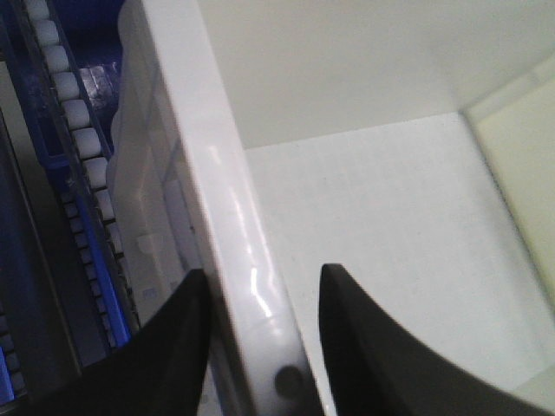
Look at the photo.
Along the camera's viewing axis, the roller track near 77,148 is 41.8cm out.
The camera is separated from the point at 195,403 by 8.9cm.
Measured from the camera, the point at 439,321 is 37.4cm away.
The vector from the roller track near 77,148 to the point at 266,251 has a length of 36.7cm.
